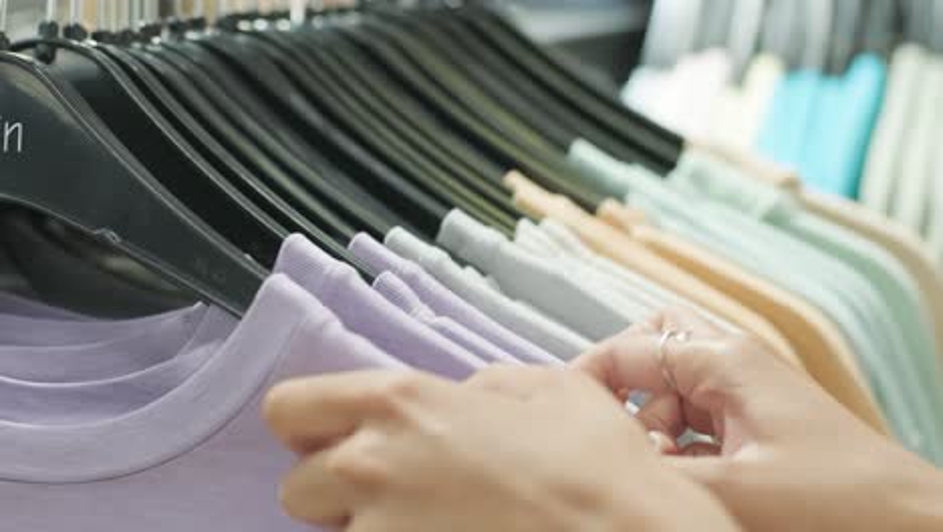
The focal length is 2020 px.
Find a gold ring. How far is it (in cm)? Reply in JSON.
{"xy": [663, 355], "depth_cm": 71.2}
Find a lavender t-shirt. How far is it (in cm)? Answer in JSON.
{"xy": [448, 301], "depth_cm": 74.5}
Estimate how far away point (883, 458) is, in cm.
66.7
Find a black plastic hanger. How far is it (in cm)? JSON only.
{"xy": [164, 148], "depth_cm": 77.6}
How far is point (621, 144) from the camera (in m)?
1.085
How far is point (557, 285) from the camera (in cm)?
81.0
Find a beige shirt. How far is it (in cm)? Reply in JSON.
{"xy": [645, 262], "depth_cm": 87.8}
